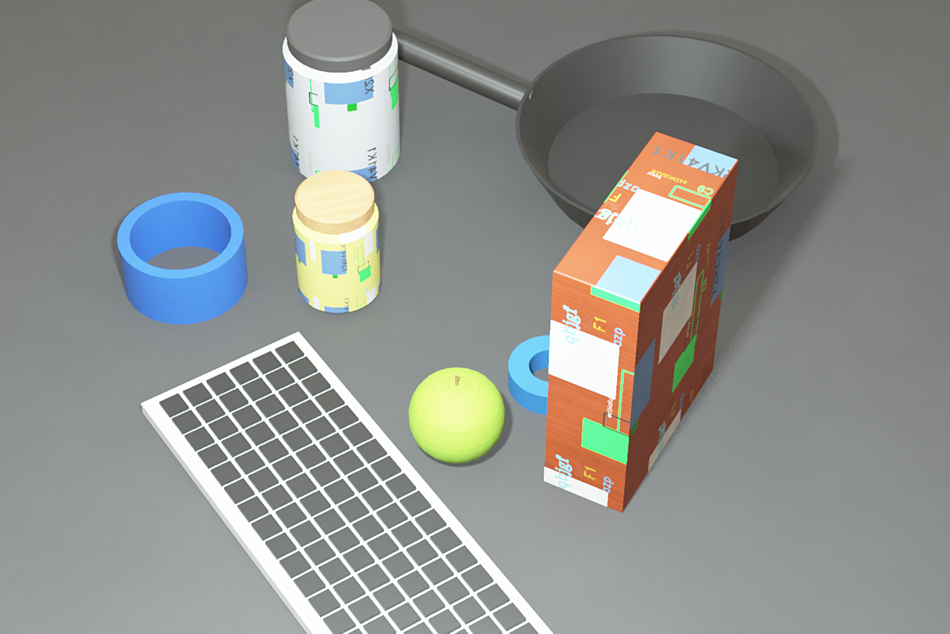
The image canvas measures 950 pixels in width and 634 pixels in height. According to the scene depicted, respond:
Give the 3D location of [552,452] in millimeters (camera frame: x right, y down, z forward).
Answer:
(53, 93, 1467)

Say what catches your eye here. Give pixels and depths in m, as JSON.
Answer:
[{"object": "pan", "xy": [638, 99], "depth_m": 1.780}, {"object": "jar", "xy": [342, 88], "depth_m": 1.628}]

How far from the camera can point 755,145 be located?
1740 mm

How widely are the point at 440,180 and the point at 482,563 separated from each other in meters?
0.400

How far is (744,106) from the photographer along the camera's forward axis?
1763 millimetres

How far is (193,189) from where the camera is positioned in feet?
5.593

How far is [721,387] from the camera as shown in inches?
61.31

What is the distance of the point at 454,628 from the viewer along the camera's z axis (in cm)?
138.4

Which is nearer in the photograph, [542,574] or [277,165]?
[542,574]

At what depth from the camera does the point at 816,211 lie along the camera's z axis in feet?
5.545

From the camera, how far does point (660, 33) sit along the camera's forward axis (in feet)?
6.068

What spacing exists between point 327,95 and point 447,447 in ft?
1.053

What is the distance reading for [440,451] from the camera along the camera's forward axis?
1.474 metres

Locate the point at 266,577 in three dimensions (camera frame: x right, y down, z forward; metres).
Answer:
(-0.140, 0.174, 1.428)

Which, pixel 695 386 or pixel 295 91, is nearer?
pixel 695 386

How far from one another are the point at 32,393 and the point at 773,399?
1.765 feet

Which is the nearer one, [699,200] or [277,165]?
[699,200]

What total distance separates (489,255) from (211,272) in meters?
0.222
